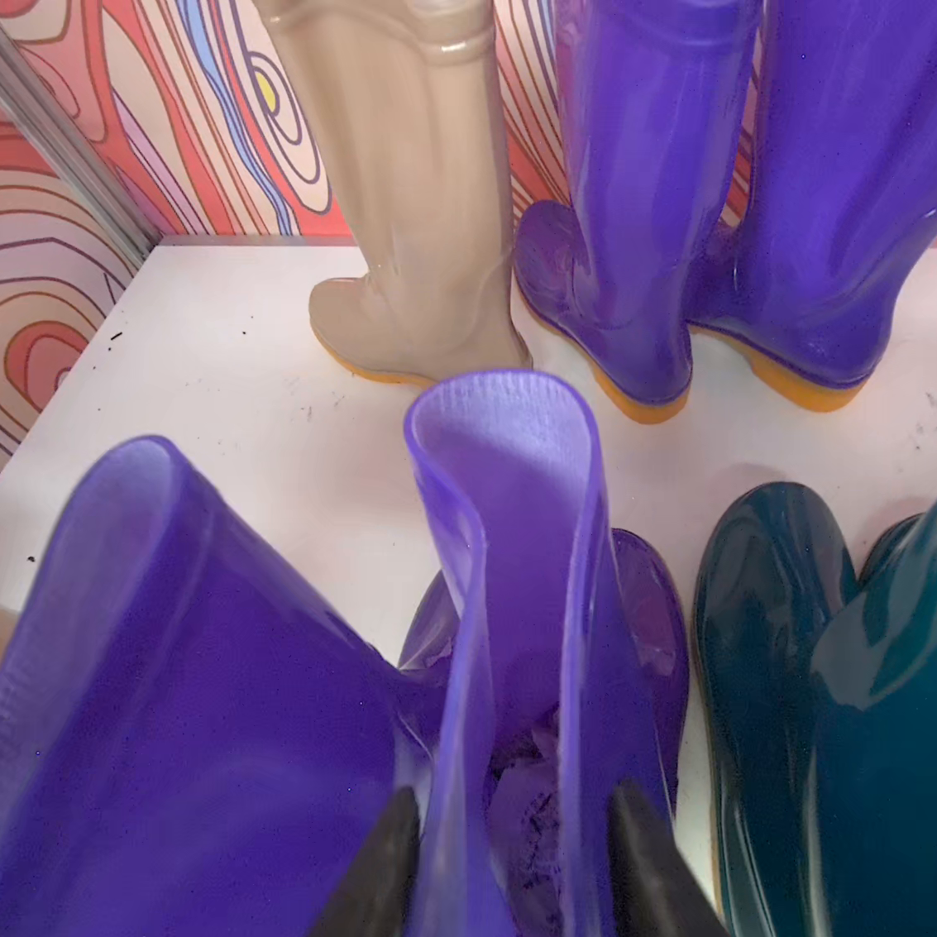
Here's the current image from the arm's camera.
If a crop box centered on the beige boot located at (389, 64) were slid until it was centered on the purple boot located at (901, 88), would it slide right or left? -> Right
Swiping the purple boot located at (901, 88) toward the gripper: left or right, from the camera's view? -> Left
